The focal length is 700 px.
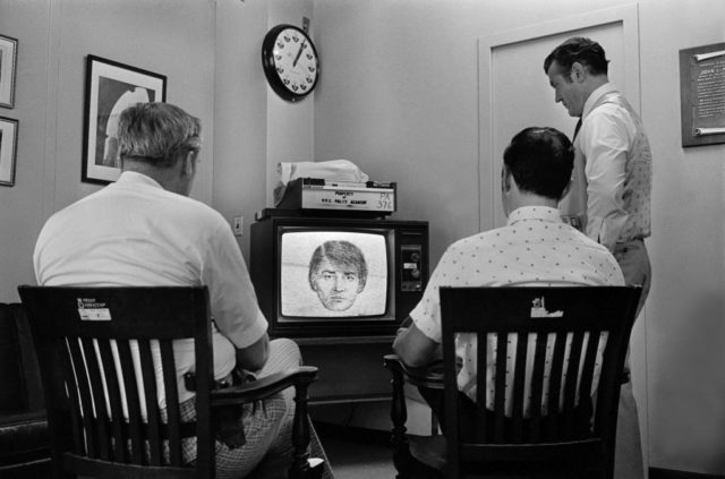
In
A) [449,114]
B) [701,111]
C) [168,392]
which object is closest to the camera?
[168,392]

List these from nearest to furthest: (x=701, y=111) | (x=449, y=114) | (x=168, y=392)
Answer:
(x=168, y=392) < (x=701, y=111) < (x=449, y=114)

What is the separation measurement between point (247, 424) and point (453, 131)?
2.39 meters

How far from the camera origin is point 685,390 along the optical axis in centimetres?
278

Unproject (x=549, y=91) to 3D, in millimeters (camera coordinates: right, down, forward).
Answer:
(853, -675, 3189)

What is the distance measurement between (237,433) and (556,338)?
633 mm

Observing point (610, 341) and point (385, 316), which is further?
point (385, 316)

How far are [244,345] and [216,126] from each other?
255cm

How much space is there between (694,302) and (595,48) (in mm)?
1099

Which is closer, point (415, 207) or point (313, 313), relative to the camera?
point (313, 313)

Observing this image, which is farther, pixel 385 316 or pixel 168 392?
pixel 385 316

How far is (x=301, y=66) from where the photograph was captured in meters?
3.83

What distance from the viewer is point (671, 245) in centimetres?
284

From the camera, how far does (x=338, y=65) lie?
3.94 meters

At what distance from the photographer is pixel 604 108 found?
2336mm

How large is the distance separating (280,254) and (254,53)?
4.34 feet

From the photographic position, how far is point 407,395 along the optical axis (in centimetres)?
354

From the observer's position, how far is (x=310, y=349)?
330 centimetres

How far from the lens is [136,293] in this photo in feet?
4.06

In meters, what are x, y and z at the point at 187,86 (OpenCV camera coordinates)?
(-0.92, -0.81, 3.69)

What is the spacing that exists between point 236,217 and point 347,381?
1043 mm

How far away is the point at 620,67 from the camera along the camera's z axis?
300 centimetres

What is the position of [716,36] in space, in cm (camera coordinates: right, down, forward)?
(140, -80, 277)
